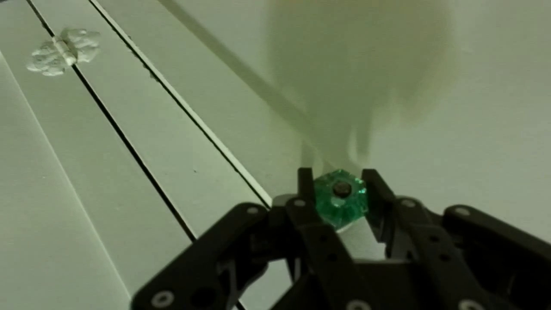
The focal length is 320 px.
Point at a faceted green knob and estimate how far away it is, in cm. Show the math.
Position in the image: (339, 204)
Opposite edges: (329, 172), (352, 222)
Apparent size = sqrt((352 - 329)**2 + (222 - 172)**2) = 55 px
True size ~ 2.7 cm
Distance = focal length * true size / apparent size = 320 * 2.7 / 55 = 15.7 cm
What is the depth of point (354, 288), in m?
0.074
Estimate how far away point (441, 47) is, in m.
0.265
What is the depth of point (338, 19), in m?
0.295
